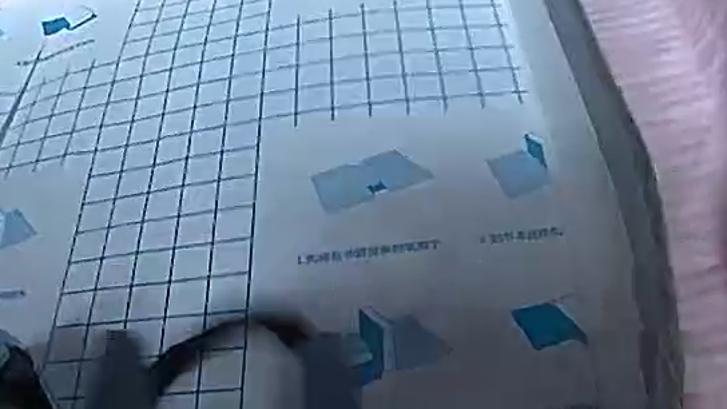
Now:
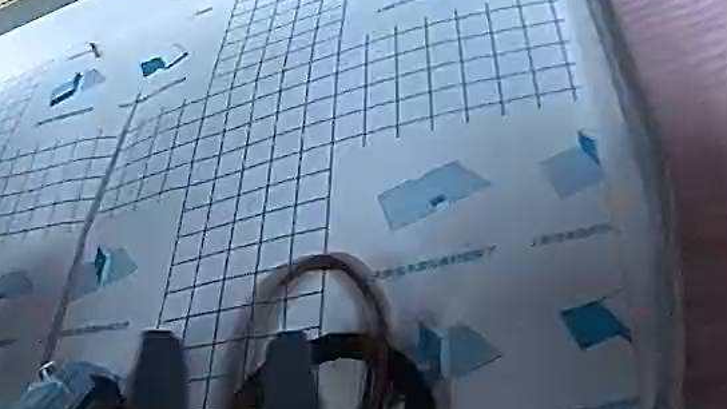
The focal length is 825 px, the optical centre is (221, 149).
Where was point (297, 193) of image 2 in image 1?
[220, 168]
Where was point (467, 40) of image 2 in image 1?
[406, 33]
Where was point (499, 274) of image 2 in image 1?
[444, 270]
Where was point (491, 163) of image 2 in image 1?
[433, 156]
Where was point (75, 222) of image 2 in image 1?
out of view
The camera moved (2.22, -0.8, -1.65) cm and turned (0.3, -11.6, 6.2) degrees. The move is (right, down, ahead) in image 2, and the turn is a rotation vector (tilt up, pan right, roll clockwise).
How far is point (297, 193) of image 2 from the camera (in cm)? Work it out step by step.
Match in image 1: (220, 168)
Lens distortion: small
With the camera's turn undone = (220, 168) rotated by (-0.3, 11.6, -6.2) degrees = (391, 164)
Shift in x = 391 − 297 = 94 px
Pixels from centre = 391 − 221 = 170 px
Depth = (focal length × move right − pixels from centre × move ahead) ÷ shift = (825 × 2.22 − 170 × (-1.65)) ÷ 94 = (1831.5 − (-280.5)) ÷ 94 = 2112 ÷ 94 = 22.5 cm
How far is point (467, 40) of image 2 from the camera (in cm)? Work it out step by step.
Match in image 1: (406, 33)
Lens distortion: too large to triangulate
Estimated depth ≈ 23.3 cm
